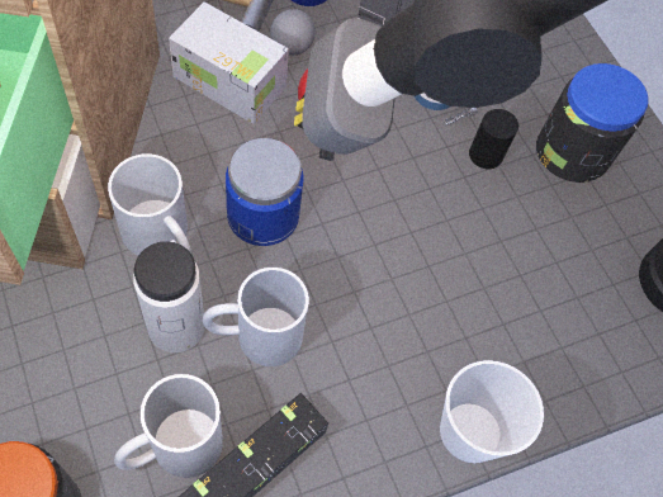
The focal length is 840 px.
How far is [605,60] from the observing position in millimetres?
1120

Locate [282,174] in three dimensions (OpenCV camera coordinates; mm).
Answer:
(-52, -77, 877)

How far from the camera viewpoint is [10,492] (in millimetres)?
686

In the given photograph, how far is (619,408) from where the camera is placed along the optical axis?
90.9cm

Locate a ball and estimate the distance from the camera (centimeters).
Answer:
(293, 31), 103.6 centimeters

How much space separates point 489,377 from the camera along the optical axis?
841 millimetres

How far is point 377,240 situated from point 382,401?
0.620 ft

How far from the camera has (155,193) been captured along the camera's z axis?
3.122ft

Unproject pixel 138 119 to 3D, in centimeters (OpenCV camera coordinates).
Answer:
(-23.5, -15.7, 100.6)

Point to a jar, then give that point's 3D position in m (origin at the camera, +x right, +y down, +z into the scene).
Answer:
(264, 192), at (-0.070, -0.058, 0.865)

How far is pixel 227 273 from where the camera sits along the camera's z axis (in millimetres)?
936

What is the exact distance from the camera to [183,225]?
0.92m

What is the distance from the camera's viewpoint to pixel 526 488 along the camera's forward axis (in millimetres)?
1503
